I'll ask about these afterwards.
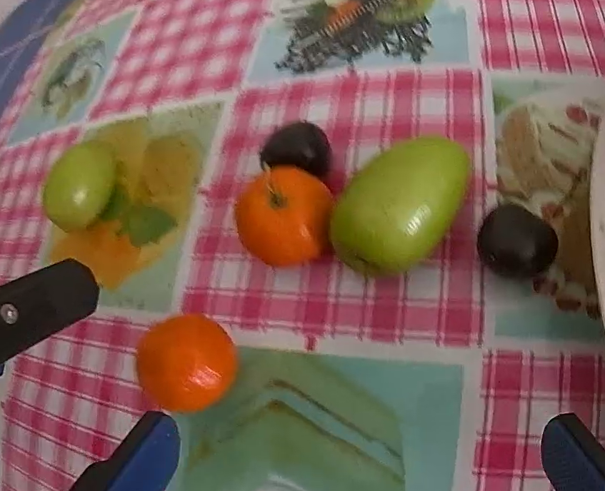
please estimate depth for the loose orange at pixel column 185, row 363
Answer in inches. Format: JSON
{"value_in": 5}

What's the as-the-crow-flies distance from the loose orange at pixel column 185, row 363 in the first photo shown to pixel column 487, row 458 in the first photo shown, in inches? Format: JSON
{"value_in": 4}

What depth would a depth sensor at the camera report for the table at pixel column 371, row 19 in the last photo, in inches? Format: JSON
{"value_in": 8}

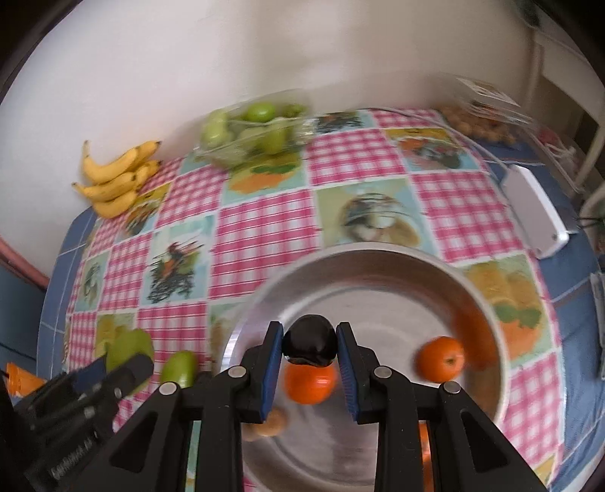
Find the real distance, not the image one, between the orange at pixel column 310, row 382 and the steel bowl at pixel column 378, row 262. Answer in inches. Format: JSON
{"value_in": 4}

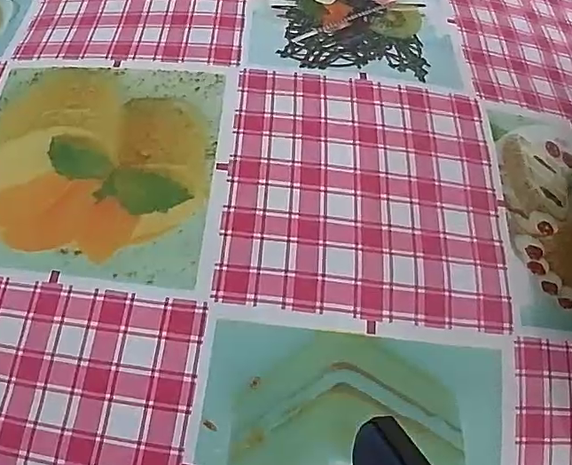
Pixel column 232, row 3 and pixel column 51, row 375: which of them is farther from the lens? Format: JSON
{"value": "pixel column 232, row 3"}

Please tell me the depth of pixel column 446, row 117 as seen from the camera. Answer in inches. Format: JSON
{"value_in": 10}

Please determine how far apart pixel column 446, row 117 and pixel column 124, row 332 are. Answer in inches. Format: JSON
{"value_in": 7}

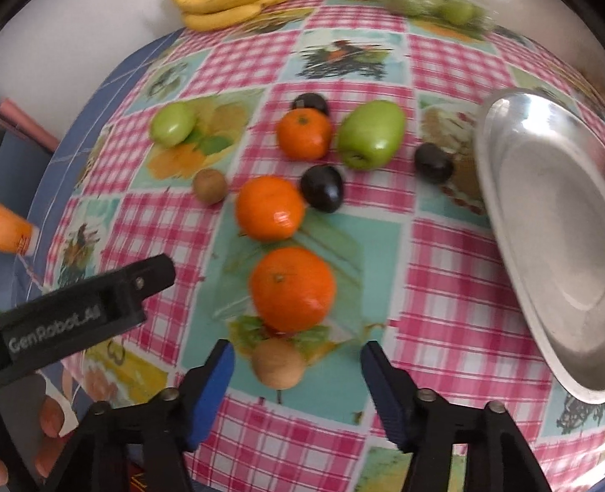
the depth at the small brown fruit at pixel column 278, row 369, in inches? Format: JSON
{"value_in": 4}

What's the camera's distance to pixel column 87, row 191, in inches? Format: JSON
{"value_in": 9}

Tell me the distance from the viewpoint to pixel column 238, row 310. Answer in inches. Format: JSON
{"value_in": 6}

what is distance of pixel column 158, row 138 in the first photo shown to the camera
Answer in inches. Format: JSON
{"value_in": 9}

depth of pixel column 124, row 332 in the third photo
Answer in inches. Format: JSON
{"value_in": 7}

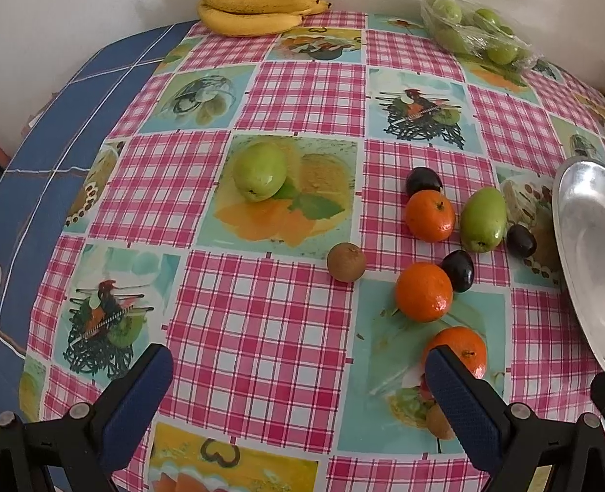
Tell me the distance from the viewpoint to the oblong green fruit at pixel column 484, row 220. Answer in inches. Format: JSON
{"value_in": 7}

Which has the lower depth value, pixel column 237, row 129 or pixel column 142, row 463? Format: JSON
{"value": "pixel column 142, row 463"}

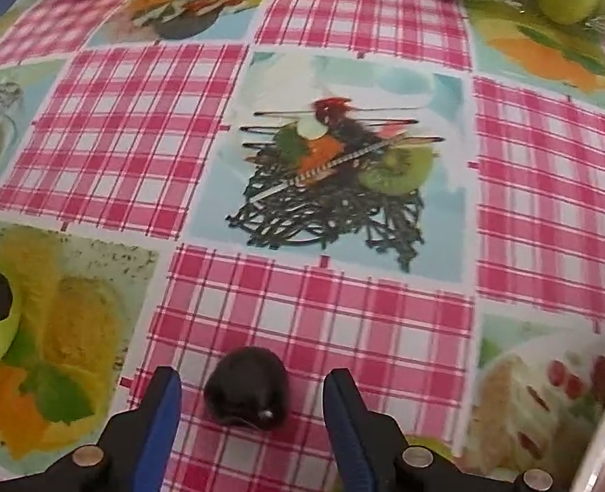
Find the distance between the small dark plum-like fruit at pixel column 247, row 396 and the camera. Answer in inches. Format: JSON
{"value_in": 5}

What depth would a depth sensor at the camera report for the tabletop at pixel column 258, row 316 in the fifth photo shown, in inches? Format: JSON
{"value_in": 7}

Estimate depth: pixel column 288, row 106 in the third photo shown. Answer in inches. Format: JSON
{"value_in": 10}

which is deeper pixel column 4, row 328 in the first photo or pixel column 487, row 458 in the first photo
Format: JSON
{"value": "pixel column 487, row 458 in the first photo"}

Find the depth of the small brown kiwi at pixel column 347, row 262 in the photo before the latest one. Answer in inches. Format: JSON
{"value_in": 7}

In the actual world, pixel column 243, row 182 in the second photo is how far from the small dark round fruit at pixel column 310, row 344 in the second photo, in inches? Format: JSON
{"value_in": 10}

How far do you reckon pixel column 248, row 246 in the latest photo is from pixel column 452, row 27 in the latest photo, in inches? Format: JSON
{"value_in": 7}

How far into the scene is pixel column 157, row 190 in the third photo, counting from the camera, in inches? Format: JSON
{"value_in": 9}

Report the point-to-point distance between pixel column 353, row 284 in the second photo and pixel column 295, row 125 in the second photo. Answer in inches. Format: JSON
{"value_in": 9}

